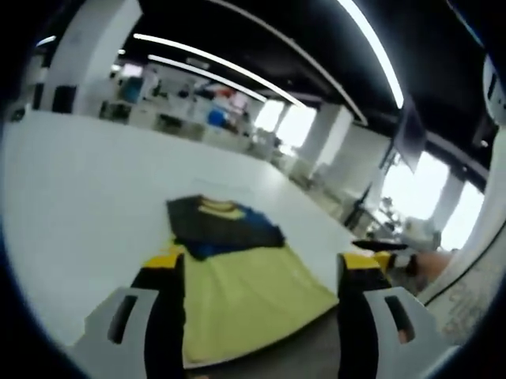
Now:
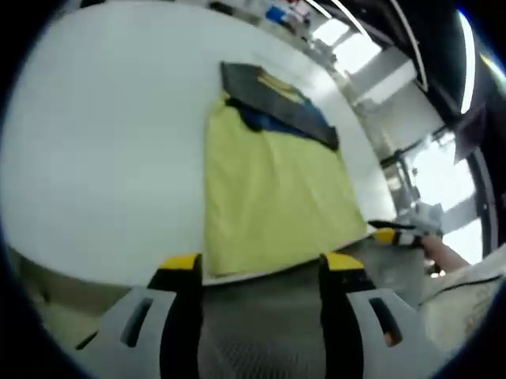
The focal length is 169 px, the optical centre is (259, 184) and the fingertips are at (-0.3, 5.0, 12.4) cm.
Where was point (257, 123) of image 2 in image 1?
[202, 253]
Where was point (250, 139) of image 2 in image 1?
[198, 268]
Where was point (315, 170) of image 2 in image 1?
[262, 274]
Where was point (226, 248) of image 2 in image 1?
[194, 345]
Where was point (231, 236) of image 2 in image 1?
[194, 340]
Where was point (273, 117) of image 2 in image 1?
[214, 244]
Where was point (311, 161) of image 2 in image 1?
[257, 268]
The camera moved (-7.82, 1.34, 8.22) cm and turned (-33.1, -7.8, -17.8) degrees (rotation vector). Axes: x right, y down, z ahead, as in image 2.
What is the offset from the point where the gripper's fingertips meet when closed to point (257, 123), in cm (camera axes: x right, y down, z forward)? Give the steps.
In image 1: (202, 253)
Lens distortion: too large to triangulate
Estimated depth ≈ 25.9 cm
Right of the camera ≈ -0.4 cm
Down from the camera ≈ -9.8 cm
Offset = (right, down, depth) − fingertips = (-0.4, -9.8, 25.9) − (-0.3, 5.0, 12.4) = (-0.1, -14.8, 13.5) cm
If I closed now, would that point be between the fingertips? no
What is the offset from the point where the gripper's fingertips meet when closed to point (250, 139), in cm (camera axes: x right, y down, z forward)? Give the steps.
In image 1: (198, 268)
Lens distortion: too large to triangulate
Estimated depth ≈ 24.1 cm
Right of the camera ≈ -1.4 cm
Down from the camera ≈ -6.6 cm
Offset = (right, down, depth) − fingertips = (-1.4, -6.6, 24.1) − (-0.3, 5.0, 12.4) = (-1.1, -11.6, 11.7) cm
If I closed now, would that point be between the fingertips? no
